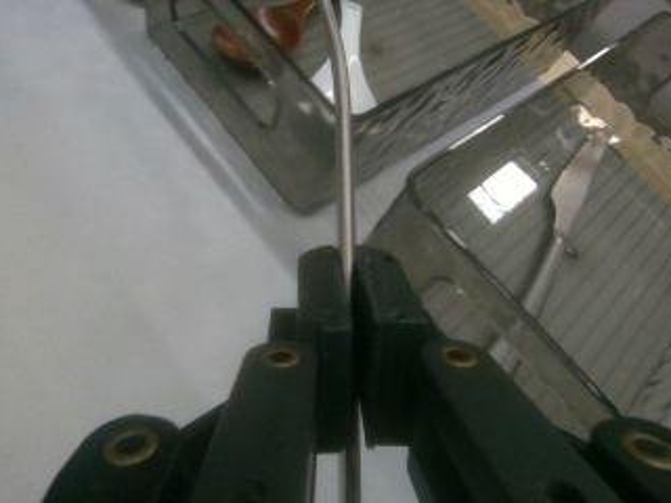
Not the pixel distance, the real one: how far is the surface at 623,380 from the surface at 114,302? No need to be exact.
Approximately 26 cm.

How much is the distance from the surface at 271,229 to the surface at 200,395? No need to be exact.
Straight line: 9 cm.

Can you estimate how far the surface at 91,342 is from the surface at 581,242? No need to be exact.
approx 28 cm

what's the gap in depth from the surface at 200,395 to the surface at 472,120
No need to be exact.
12 cm, approximately.

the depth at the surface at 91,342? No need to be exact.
Somewhere near 18 cm.

